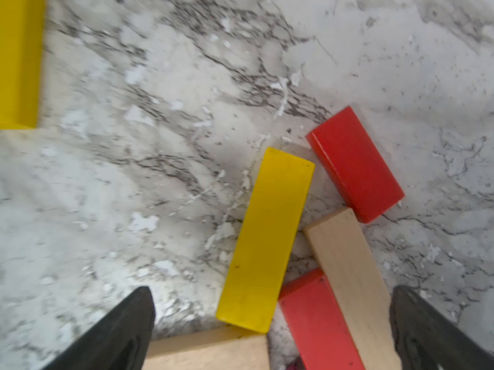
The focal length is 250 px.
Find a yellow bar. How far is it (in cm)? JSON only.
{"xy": [265, 239], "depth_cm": 13.6}
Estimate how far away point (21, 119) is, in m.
0.132
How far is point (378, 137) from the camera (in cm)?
16.3
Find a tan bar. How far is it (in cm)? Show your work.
Location: (349, 279)
Endpoints: (340, 308), (387, 288)
Apparent span = sqrt((387 - 340)**2 + (308 - 288)**2) = 51 px
Actual span ~ 2.9 cm
Depth = focal length * actual span / apparent span = 250 * 2.9 / 51 = 14.2 cm
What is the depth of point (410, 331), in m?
0.086
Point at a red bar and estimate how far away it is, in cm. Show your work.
Location: (320, 329)
Endpoints: (296, 345), (346, 324)
Apparent span = sqrt((346 - 296)**2 + (345 - 324)**2) = 54 px
Actual span ~ 3.0 cm
Depth = focal length * actual span / apparent span = 250 * 3.0 / 54 = 13.9 cm
